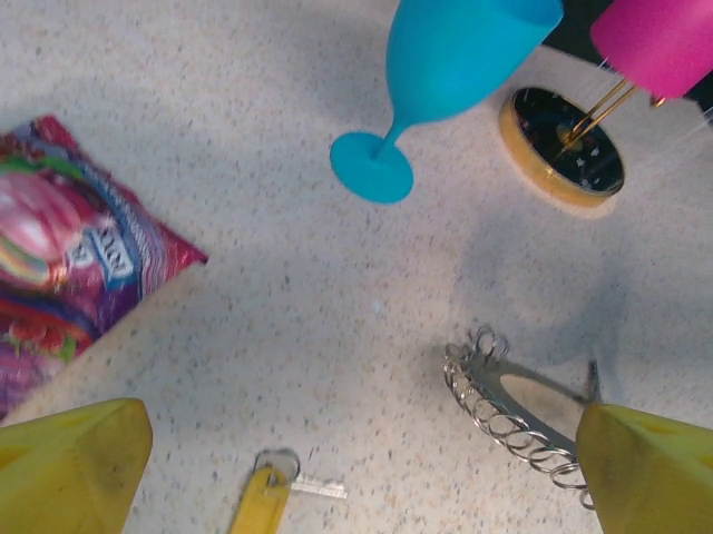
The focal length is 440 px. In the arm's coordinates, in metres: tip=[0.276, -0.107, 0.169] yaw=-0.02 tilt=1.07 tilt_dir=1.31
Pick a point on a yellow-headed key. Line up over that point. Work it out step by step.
Yellow-headed key: at (266, 504)
Where the gripper would land: (239, 483)
Error right in the image ≈ 0.015 m
Error up in the image ≈ -0.009 m
Image right, in the arm's axes = (cos(yaw), sin(yaw)) = (cos(-0.02), sin(-0.02)) = (1.000, -0.020)
Image up, in the arm's axes = (-sin(yaw), cos(yaw)) = (0.020, 1.000)
Move = error right * image right + error up * image up = 0.015 * (1.000, -0.020) + (-0.009) * (0.020, 1.000) = (0.015, -0.009) m
Target = tip + move = (0.276, -0.107) + (0.015, -0.009) = (0.291, -0.116) m
Length of the move = sqrt(0.015^2 + (-0.009)^2) = 0.017 m
Lined up before the move (within 0.02 m)? 0.017 < 0.02, so yes
